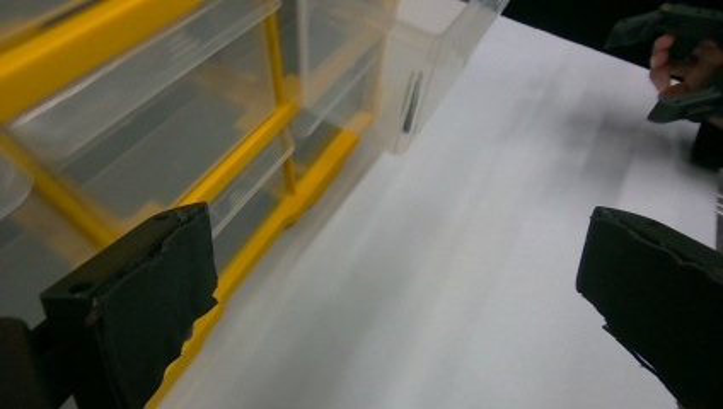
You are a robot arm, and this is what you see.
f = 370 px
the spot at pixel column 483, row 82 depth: 44.8 centimeters.
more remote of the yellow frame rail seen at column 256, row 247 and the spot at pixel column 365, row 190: The spot at pixel column 365, row 190.
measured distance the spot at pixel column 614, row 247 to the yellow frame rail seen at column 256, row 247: 24.4 centimeters.
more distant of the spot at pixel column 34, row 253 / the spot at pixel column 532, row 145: The spot at pixel column 532, row 145.
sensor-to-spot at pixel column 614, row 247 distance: 7.8 centimeters.
